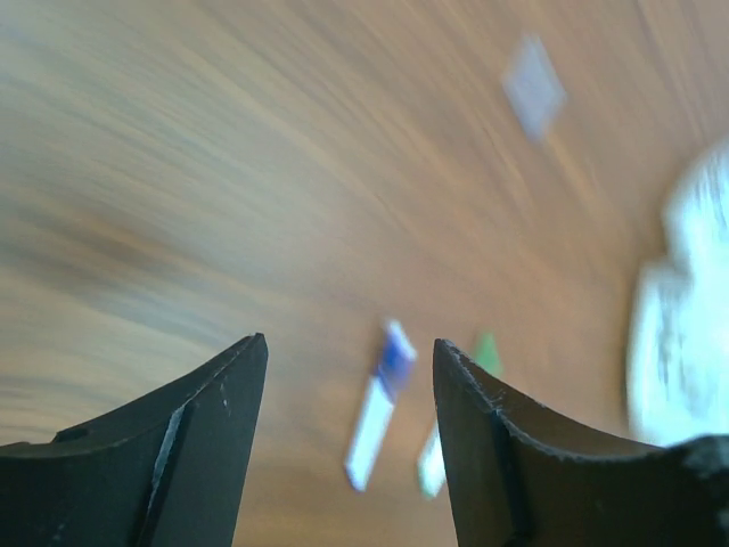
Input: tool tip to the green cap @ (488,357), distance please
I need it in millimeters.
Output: Estimated at 233 mm.
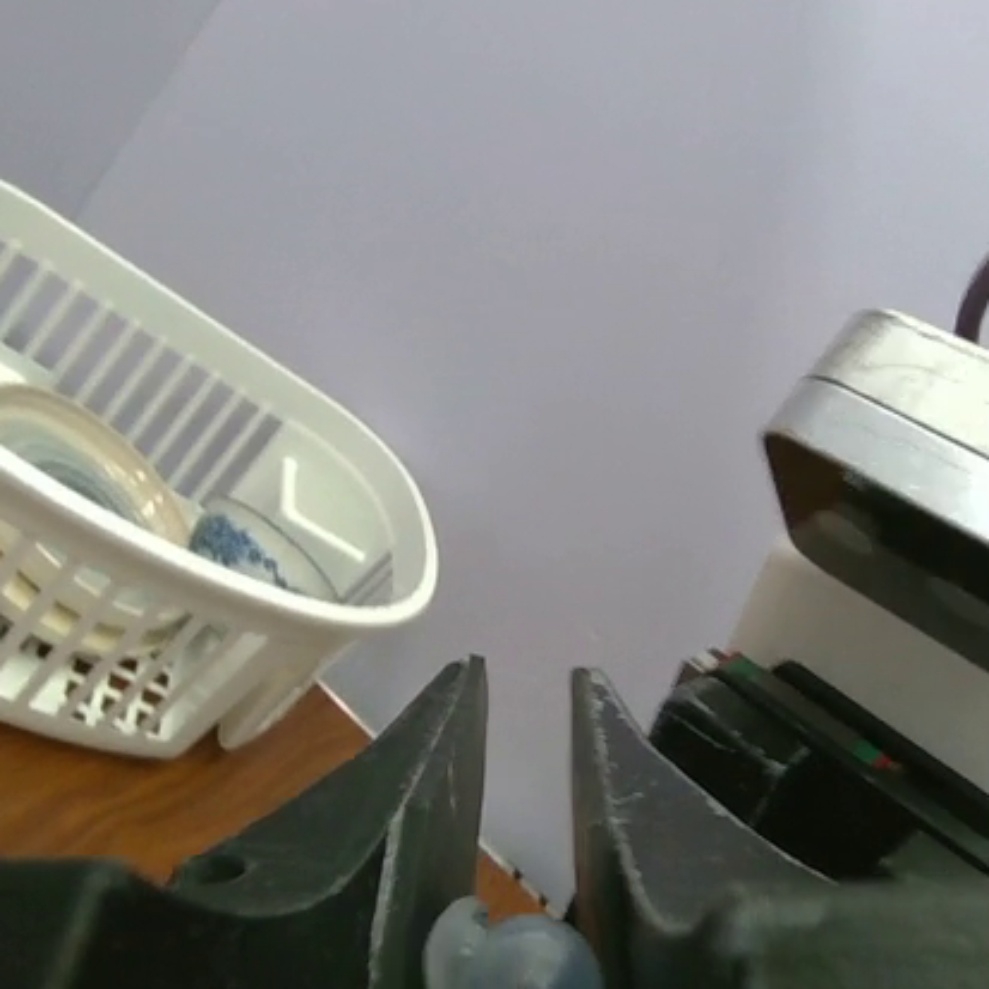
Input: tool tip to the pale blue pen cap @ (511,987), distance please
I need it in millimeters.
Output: Estimated at 75 mm.
